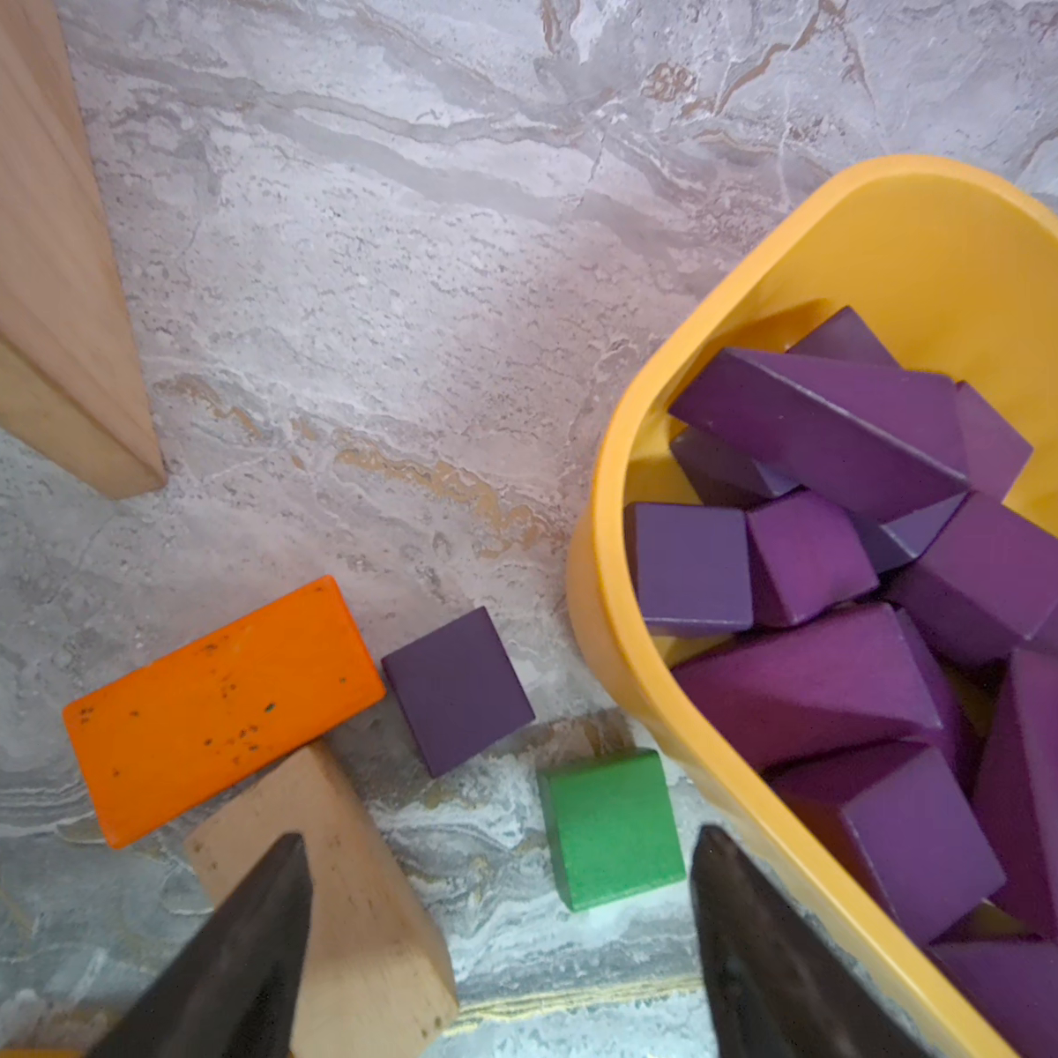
1. If I stand where the camera is, which way do I move my hand to go from the orange block at (202, 718) to the tan block at (378, 989), left or right?
right
2. Suppose I flip the picture like a mirror. Where does the purple cube at (877, 799) land relative to the orange block at (202, 718): right or left?
left
3. Which side of the tan block at (378, 989), right or left in the image, would need padding to protect it from a sideways knock against the purple cube at (877, 799)?
right
